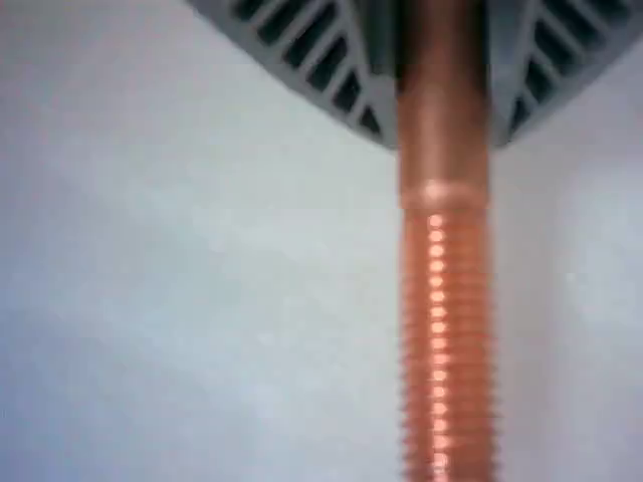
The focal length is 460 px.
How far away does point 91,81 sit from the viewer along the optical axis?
11.1 centimetres

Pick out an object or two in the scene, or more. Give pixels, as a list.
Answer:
- bolt [438, 331]

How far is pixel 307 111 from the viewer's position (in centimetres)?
11.9

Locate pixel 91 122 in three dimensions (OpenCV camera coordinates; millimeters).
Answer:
(-55, -28, 115)

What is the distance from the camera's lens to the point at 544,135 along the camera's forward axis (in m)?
0.128

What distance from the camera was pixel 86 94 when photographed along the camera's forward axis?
112mm

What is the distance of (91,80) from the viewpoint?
0.363 feet

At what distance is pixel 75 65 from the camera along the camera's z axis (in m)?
0.109

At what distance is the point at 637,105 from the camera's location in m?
0.127

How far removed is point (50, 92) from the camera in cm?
11.1

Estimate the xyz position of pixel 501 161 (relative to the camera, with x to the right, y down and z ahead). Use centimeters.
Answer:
(5.4, -2.1, 13.0)
